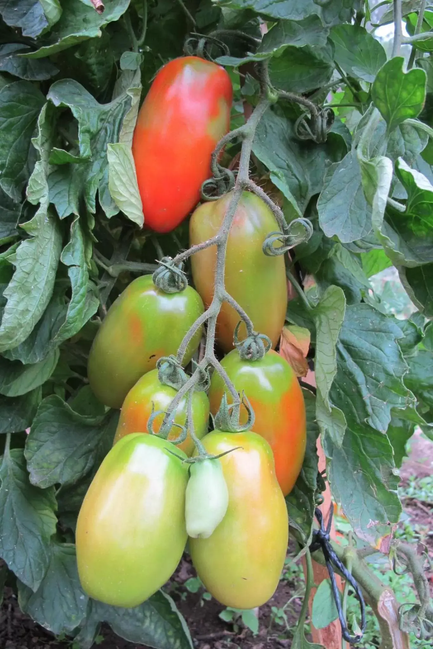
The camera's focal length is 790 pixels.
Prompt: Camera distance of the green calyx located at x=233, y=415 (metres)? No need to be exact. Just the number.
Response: 0.38

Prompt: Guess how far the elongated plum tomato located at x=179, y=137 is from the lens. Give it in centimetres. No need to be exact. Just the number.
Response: 44

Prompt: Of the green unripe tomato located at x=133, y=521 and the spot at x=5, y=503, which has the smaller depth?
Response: green unripe tomato located at x=133, y=521

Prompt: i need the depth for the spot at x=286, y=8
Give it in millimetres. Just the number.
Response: 422

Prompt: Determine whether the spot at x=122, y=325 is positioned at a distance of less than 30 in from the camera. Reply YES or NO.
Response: YES

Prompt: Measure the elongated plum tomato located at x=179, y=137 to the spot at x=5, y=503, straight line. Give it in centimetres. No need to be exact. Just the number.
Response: 23

